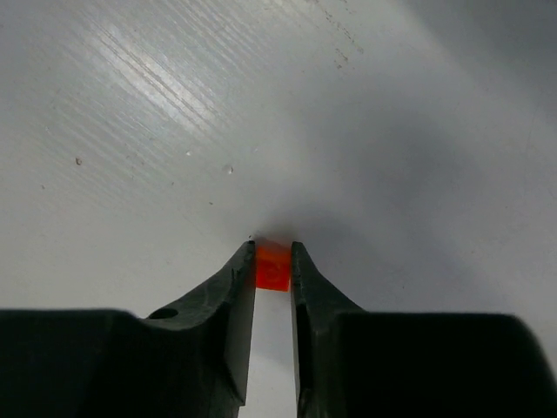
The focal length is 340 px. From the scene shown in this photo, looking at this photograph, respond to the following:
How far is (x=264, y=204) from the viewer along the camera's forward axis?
0.463ft

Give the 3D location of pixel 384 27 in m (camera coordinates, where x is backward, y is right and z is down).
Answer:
(-0.111, 0.032, -0.059)

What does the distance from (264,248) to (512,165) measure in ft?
0.34

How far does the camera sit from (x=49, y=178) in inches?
5.64

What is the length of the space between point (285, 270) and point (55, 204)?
4.14 inches

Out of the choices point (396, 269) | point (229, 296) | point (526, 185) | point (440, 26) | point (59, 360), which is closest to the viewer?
point (59, 360)

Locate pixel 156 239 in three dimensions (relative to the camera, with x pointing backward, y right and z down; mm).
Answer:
(-152, -58, 14)

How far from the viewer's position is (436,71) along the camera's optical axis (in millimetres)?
115

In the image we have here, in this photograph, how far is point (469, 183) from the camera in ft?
0.43

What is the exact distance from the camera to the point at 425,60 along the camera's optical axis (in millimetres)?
114

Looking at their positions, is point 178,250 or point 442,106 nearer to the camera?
point 442,106

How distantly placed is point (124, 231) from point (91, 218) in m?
0.01

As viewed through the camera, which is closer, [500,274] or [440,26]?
[440,26]

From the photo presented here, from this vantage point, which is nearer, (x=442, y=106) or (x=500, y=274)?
(x=442, y=106)

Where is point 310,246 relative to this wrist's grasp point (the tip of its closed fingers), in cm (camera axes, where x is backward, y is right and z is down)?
(0.1, 1.6, -0.2)

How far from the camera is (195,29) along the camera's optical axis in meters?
0.12

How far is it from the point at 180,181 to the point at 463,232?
118 millimetres

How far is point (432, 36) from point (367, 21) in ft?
0.07

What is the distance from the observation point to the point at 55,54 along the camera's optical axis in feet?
0.40

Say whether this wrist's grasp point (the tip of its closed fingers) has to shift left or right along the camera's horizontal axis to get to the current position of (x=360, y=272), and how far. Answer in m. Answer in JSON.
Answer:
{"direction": "right", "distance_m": 0.039}

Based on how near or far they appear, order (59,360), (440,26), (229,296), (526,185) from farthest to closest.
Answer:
(526,185)
(440,26)
(229,296)
(59,360)

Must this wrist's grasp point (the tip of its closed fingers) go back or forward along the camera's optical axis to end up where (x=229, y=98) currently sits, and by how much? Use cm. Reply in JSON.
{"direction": "back", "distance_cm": 2.5}

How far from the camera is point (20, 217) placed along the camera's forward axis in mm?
153

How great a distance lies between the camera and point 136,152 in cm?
13.6

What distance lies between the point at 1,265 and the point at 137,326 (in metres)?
0.18

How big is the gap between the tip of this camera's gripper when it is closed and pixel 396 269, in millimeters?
55

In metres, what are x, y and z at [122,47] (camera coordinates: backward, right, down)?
(-0.119, -0.057, -0.056)
